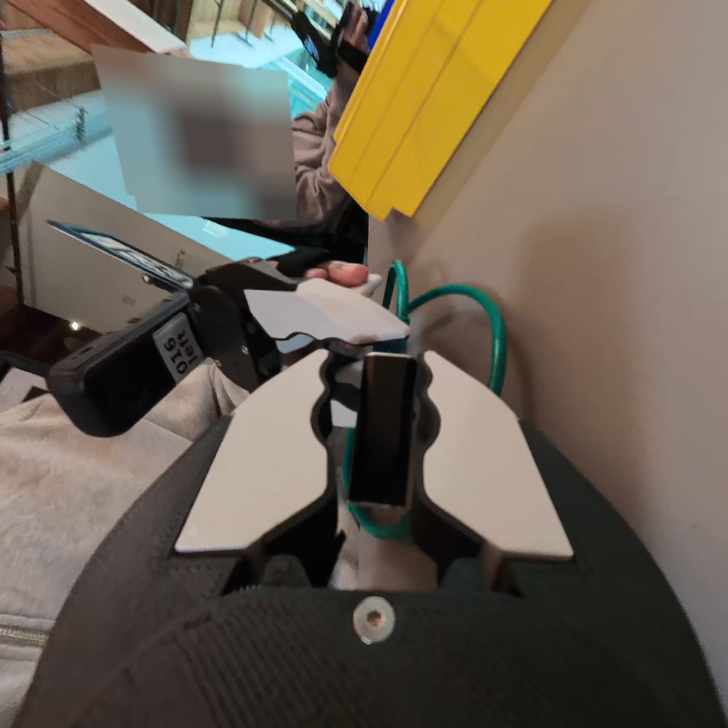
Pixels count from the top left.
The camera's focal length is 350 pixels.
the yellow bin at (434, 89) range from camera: 32.2 cm
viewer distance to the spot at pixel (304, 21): 82.0 cm
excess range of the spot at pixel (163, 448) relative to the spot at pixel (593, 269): 22.2 cm
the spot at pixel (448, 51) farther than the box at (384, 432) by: 17.6 cm
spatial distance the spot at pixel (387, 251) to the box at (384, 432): 33.8 cm
